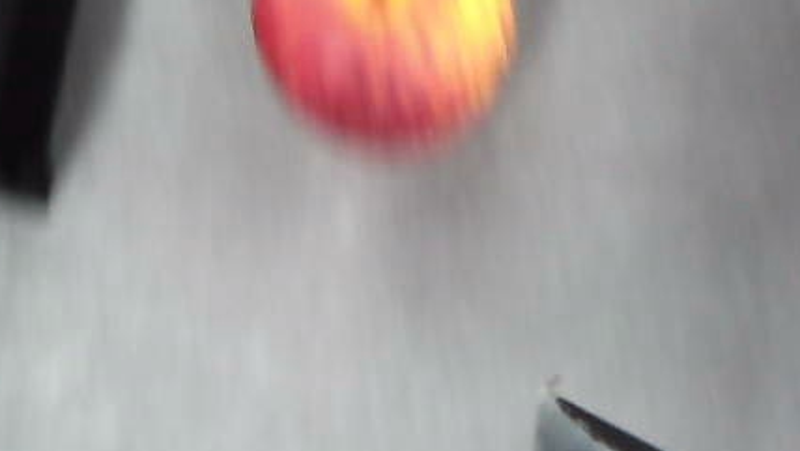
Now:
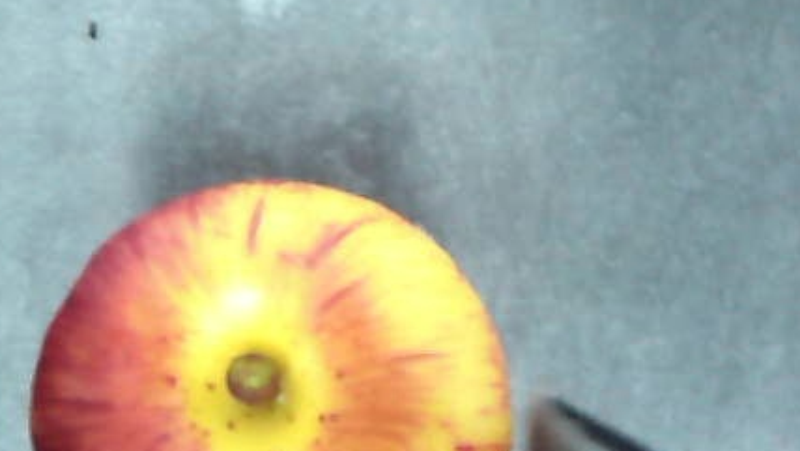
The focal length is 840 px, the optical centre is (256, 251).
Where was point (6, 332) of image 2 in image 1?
[213, 29]
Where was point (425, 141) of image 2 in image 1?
out of view
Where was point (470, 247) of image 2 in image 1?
out of view
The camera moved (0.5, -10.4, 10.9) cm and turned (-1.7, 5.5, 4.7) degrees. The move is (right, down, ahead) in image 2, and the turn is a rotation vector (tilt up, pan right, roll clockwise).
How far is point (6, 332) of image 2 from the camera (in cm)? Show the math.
Same point in image 1: (213, 29)
Lens distortion: small
Corrected for the turn = (213, 29) rotated by (1.7, -5.5, -4.7) degrees = (111, 7)
Disparity in y = 7 − 332 = -325 px
Pixels from centre = 7 − 251 = -244 px
Depth = (focal length × move down − pixels from centre × move ahead) ÷ disparity = (840 × (-10.4) − (-244) × 10.9) ÷ (-325) = (-8736 − (-2659.6)) ÷ (-325) = -6076.4 ÷ (-325) = 18.7 cm
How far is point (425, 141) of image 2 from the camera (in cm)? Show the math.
Same point in image 1: out of view, so can't triangulate
Depth by eye ≈ 18.0 cm
